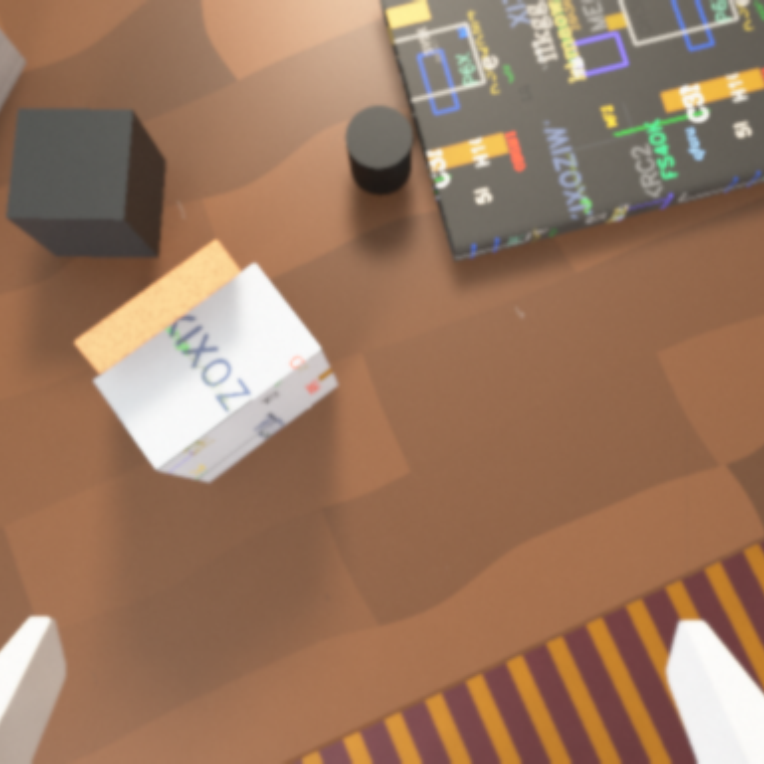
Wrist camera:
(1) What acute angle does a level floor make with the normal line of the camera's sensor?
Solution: 80 deg.
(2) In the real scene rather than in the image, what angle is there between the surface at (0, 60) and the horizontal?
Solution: 90 deg.
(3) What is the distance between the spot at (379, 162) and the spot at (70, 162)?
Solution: 11.0 centimeters.
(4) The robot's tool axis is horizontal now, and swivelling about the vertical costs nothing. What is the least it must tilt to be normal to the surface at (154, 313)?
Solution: 69 deg.
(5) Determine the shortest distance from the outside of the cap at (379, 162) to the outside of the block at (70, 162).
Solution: 7.5 centimeters.
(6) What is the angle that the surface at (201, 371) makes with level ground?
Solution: 0 deg.
